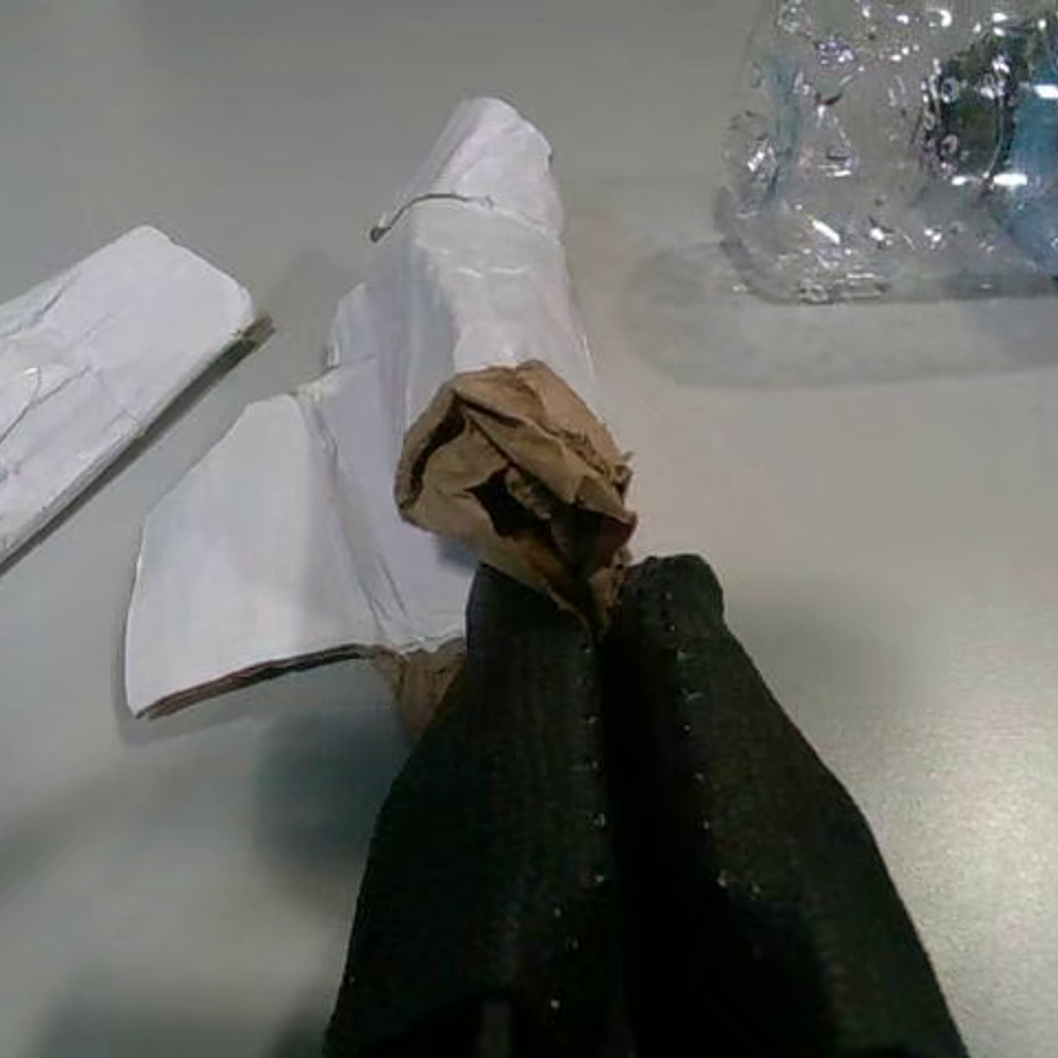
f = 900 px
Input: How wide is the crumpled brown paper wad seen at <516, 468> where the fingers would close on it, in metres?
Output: around 0.022 m
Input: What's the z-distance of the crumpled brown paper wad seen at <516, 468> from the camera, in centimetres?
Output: around 8.1 cm
